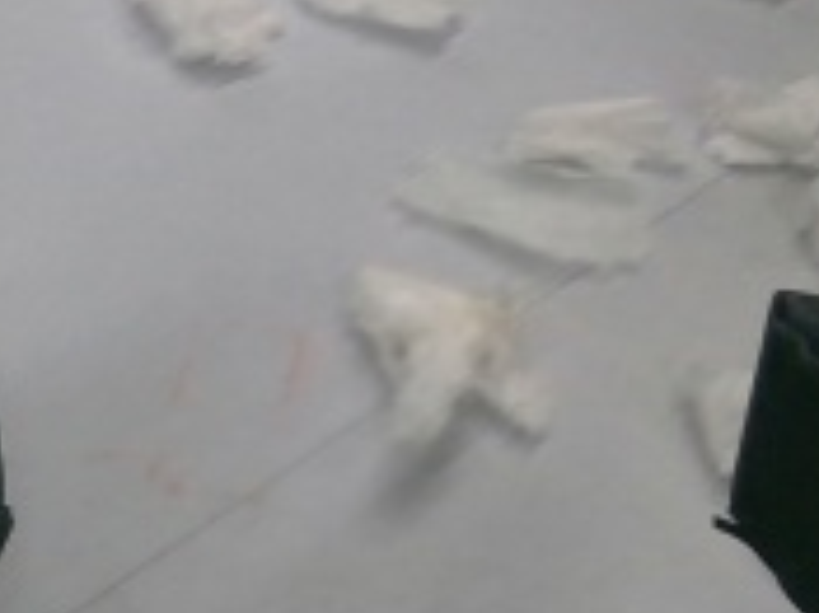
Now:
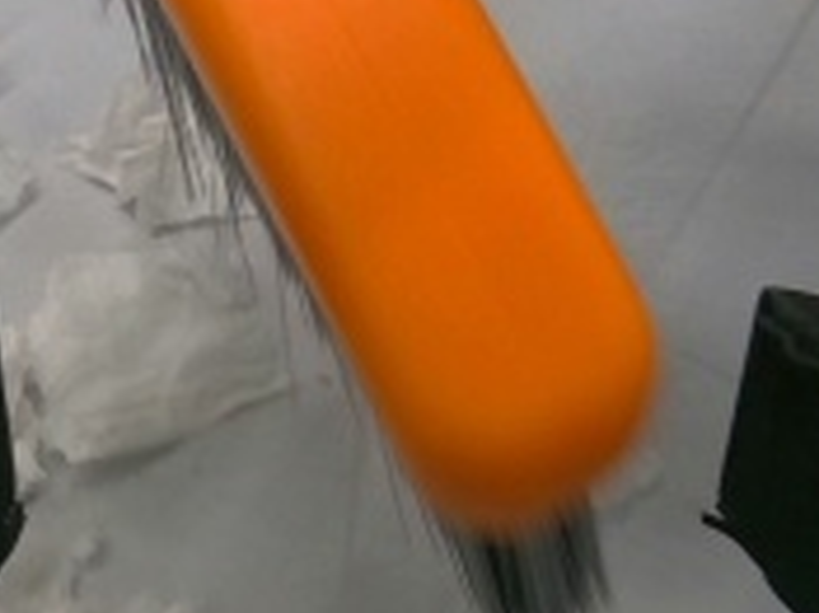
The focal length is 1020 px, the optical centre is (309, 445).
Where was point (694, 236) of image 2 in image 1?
out of view
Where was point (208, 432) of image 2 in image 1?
out of view
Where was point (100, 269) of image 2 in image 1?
out of view
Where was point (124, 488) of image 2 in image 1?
out of view
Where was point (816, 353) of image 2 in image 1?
on the gripper
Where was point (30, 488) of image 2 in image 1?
out of view
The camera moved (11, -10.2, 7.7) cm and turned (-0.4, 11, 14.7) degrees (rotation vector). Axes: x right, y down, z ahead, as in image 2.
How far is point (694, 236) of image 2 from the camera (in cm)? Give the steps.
In image 1: out of view, so can't triangulate
Estimated depth ≈ 23.6 cm
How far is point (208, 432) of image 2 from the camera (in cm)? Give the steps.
In image 1: out of view, so can't triangulate
Estimated depth ≈ 19.9 cm
